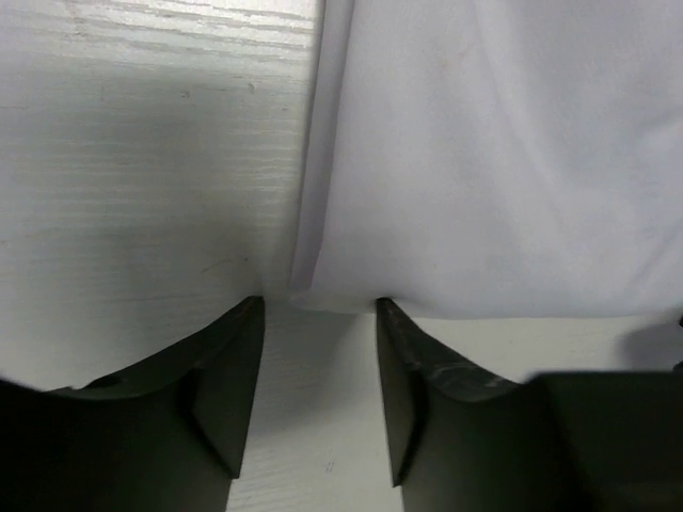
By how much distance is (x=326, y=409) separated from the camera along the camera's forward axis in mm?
181

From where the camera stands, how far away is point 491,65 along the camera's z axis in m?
0.14

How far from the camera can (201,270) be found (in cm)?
14.0

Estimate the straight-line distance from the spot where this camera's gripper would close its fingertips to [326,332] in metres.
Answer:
0.02

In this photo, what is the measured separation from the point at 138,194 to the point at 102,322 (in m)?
0.04

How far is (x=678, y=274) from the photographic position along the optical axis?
0.22 metres

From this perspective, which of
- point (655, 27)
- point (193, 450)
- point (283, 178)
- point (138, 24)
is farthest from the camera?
point (655, 27)

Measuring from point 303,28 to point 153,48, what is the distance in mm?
42

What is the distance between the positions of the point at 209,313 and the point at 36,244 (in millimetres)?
55

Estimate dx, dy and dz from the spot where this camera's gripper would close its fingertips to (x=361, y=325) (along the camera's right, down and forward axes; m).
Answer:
(0.017, 0.010, 0.020)

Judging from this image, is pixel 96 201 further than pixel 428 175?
No

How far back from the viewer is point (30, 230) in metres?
0.12

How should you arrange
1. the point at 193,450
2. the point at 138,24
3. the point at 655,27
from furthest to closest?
the point at 655,27
the point at 138,24
the point at 193,450

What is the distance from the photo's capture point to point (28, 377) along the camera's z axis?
0.444 feet

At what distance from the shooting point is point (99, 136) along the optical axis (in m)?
0.12

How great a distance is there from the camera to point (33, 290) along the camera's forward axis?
126 millimetres

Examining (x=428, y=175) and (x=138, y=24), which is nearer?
(x=138, y=24)

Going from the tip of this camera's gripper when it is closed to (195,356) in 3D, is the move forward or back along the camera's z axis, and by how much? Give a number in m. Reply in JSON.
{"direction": "back", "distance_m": 0.059}

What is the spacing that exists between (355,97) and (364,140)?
13 mm

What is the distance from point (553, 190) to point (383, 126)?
7.9 centimetres

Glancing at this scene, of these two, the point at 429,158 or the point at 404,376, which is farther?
the point at 429,158

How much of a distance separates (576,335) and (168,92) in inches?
8.50

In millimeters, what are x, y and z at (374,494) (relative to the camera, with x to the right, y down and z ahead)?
(21, 121, 214)

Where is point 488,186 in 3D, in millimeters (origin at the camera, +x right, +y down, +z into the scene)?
(57, -27, 155)

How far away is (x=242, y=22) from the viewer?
0.12 m

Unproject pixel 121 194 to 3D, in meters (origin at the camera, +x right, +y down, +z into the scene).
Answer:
(-0.063, -0.019, 0.123)

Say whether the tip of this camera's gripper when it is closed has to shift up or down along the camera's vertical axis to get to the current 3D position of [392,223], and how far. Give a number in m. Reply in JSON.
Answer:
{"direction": "up", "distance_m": 0.030}
